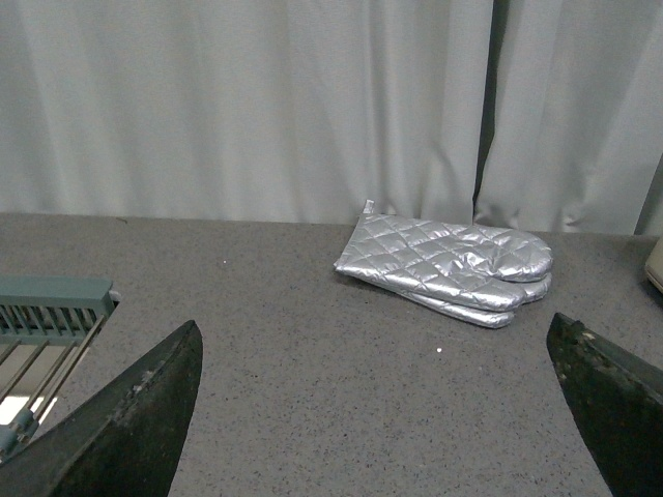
depth of the spot at (182,297): 49.9 cm
more distant of the spot at (444,85) / the spot at (535,349): The spot at (444,85)
depth reading for the spot at (578,123): 57.2 cm
the spot at (614,114) depth from viewpoint: 55.3 cm
the spot at (73,20) camera depth: 51.0 cm
the spot at (614,114)–the spot at (73,20) distance: 71.3 cm
the spot at (637,157) distance from viewpoint: 58.3 cm
